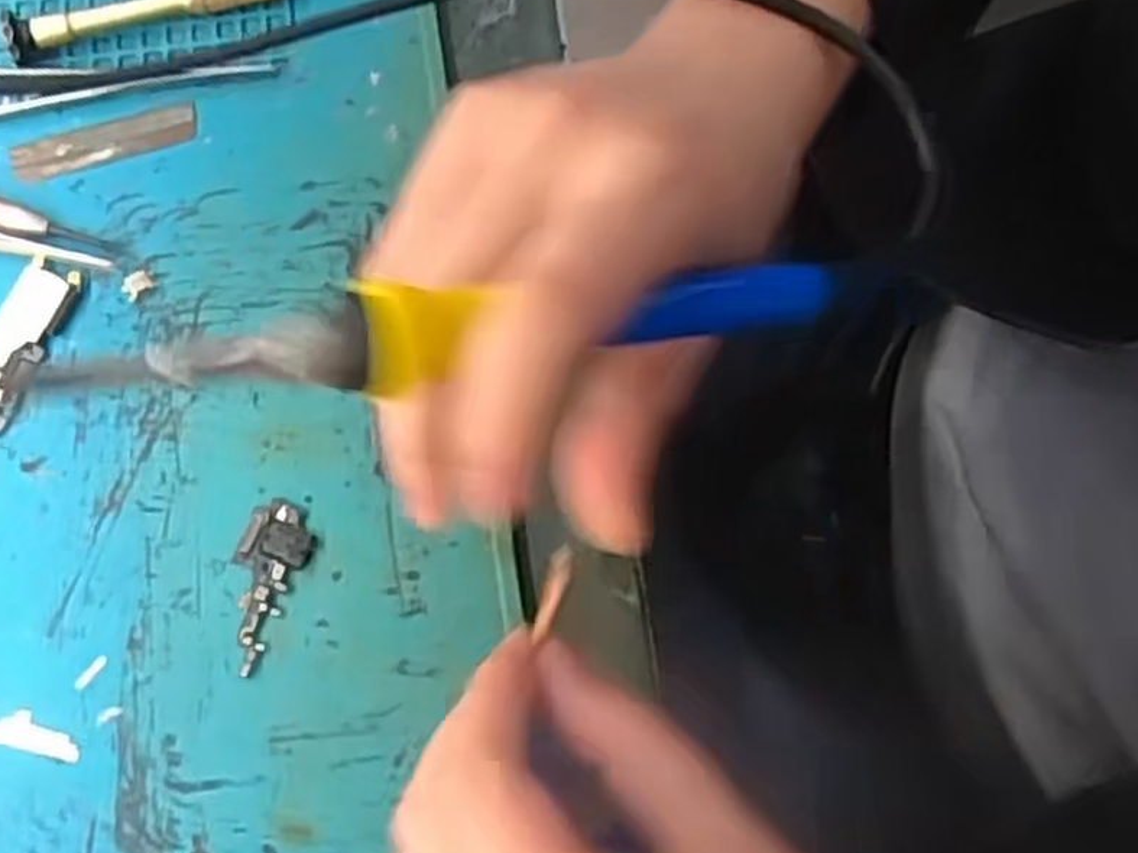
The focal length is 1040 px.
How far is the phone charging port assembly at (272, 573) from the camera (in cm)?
28.7
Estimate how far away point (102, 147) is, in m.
0.320
